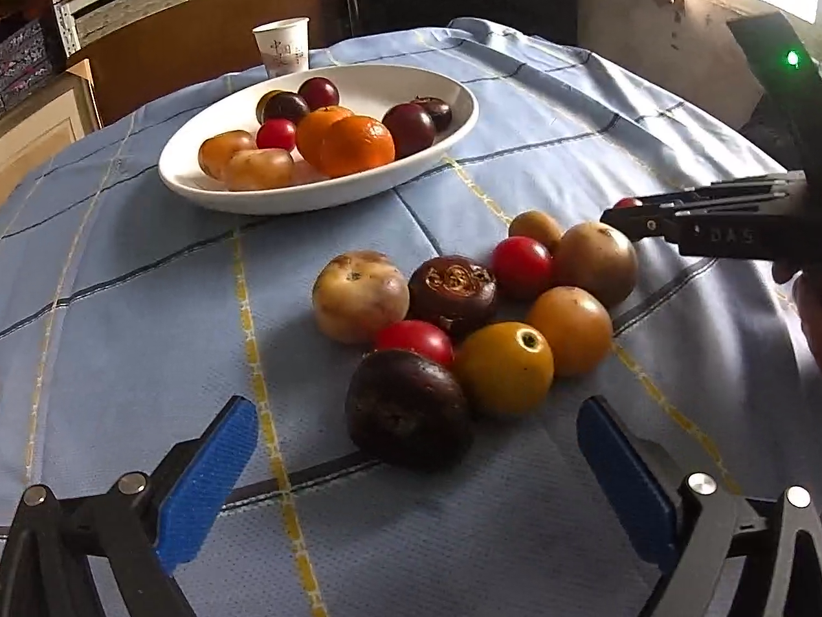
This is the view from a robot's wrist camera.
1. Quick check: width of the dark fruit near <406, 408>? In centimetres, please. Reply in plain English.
That'd be about 4.2 centimeters.
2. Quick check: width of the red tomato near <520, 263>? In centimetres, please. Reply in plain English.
That'd be about 2.8 centimeters.
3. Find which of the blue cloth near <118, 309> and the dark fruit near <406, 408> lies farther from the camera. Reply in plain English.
My answer is the blue cloth.
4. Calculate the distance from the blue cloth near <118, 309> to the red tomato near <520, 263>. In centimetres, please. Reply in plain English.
~23.4 centimeters
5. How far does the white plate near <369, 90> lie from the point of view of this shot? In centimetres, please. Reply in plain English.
Looks like 36.3 centimeters.
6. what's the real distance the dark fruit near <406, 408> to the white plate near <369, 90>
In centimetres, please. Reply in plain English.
34.3 centimeters
